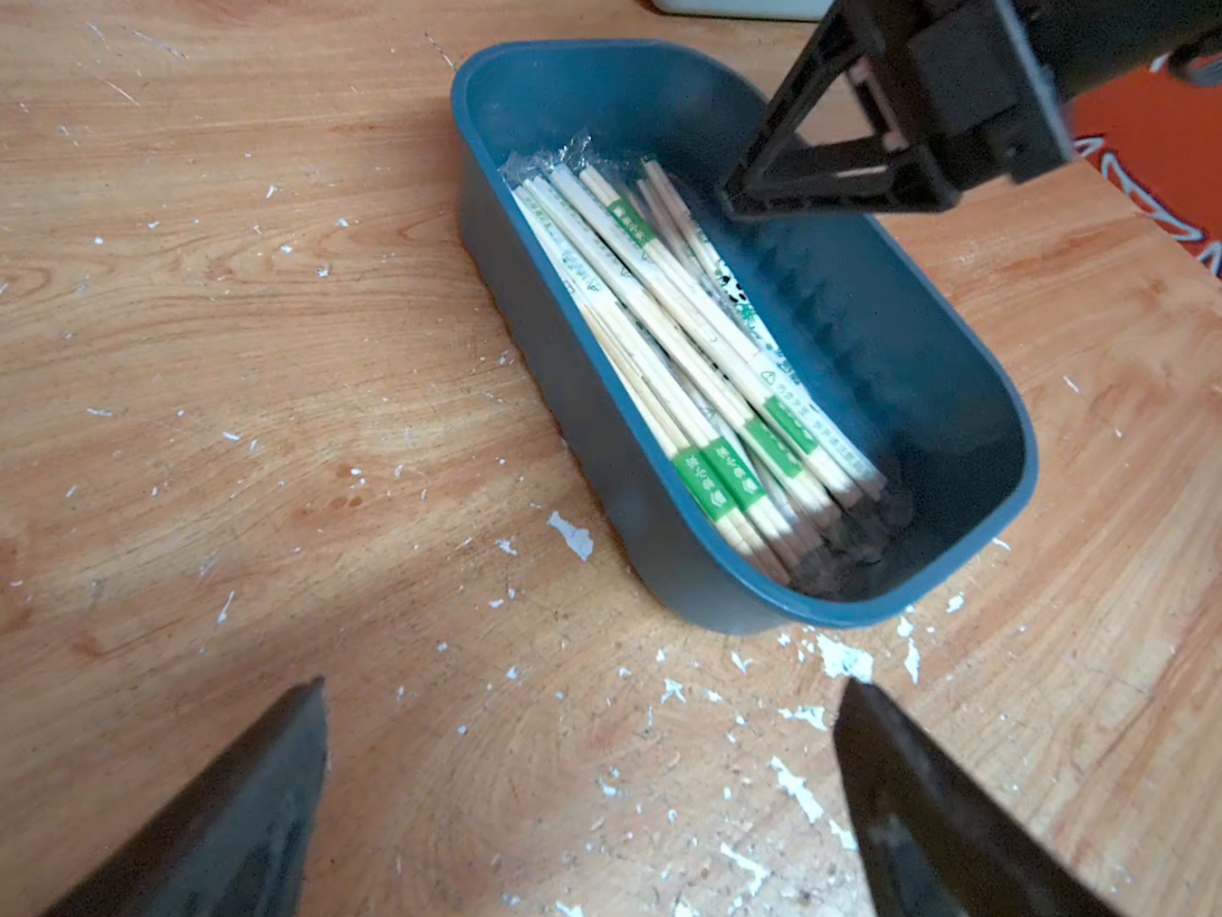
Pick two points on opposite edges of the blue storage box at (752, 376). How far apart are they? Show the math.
Real size ≈ 24.2 cm
Opposite edges: (515, 44), (913, 601)
Size in pixels = √((913 − 515)² + (601 − 44)²) = 685 px
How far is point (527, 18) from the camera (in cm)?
40.2
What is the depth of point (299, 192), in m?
0.269
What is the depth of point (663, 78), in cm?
30.7
